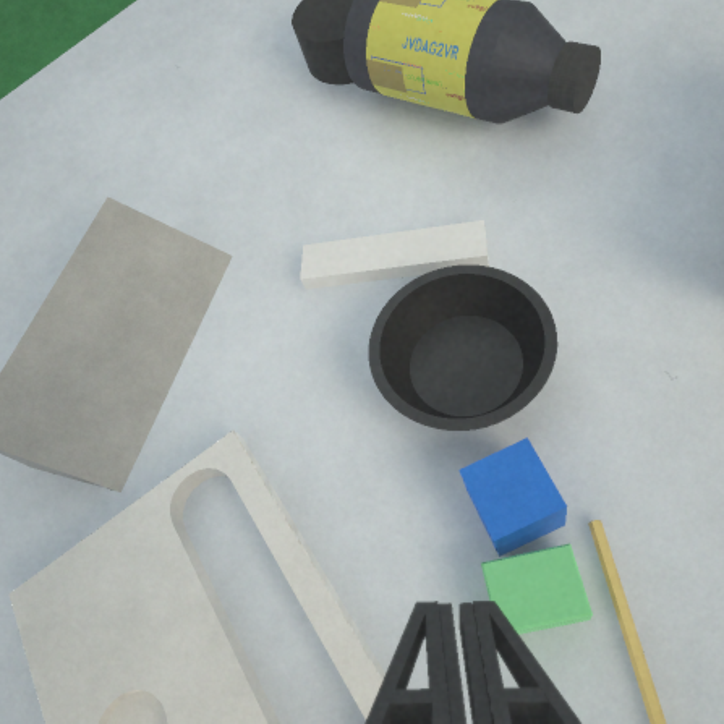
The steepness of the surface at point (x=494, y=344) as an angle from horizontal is 0°.
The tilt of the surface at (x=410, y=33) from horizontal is 39°.
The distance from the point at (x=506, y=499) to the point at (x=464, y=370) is 7 cm.
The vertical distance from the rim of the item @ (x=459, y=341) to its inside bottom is 2 cm.
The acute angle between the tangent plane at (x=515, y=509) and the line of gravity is 90°.
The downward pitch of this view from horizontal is 59°.
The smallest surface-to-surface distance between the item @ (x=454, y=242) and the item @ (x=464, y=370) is 2 cm.
